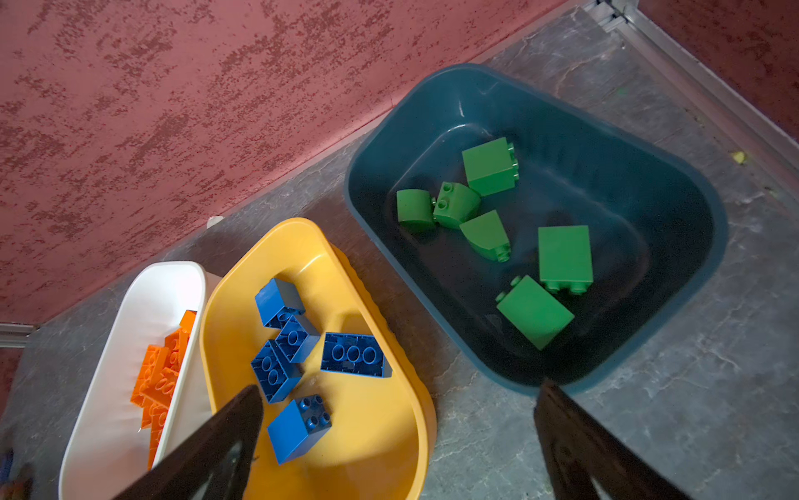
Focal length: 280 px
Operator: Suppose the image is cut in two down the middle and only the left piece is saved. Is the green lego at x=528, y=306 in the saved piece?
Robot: no
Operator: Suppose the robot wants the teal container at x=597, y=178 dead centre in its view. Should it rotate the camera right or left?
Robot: right
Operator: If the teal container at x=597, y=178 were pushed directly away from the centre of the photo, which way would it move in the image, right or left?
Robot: right
